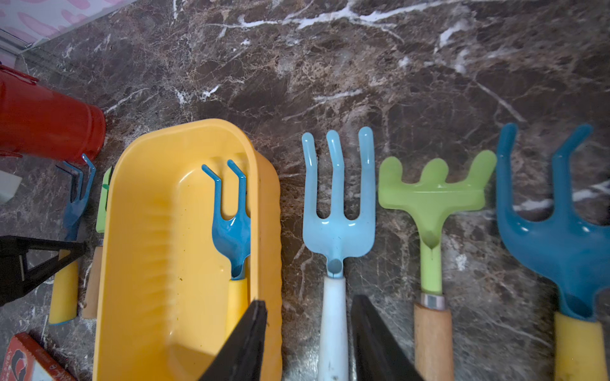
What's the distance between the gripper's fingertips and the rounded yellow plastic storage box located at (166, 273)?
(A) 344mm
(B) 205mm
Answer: (B) 205mm
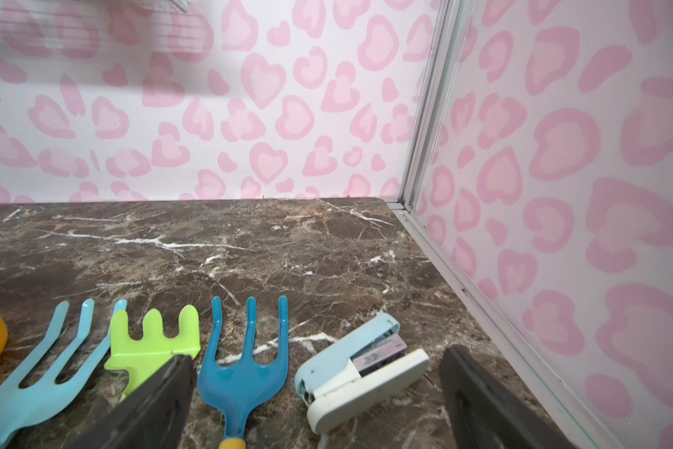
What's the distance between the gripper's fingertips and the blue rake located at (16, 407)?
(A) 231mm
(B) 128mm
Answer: (A) 231mm
